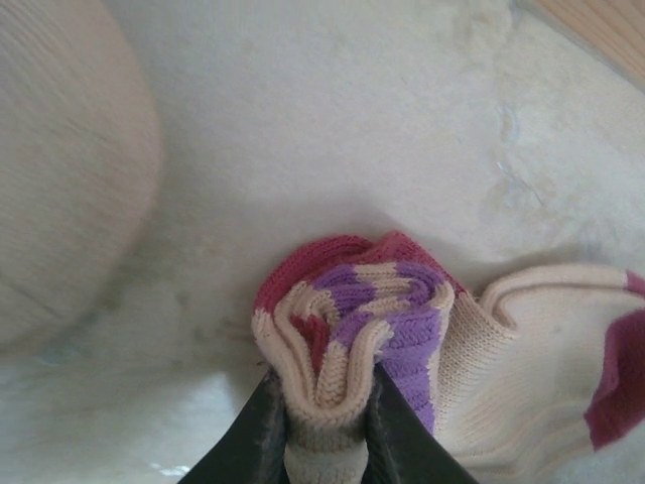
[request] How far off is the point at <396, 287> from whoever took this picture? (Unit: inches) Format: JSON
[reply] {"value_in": 4.0}
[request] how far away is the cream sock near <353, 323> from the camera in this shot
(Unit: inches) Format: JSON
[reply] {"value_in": 3.5}
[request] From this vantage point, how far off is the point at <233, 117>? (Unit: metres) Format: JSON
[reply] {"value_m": 0.093}
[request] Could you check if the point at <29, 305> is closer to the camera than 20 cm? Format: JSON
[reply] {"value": true}
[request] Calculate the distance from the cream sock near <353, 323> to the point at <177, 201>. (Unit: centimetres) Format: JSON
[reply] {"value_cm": 4.9}
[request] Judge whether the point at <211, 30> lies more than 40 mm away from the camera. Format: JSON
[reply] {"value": true}
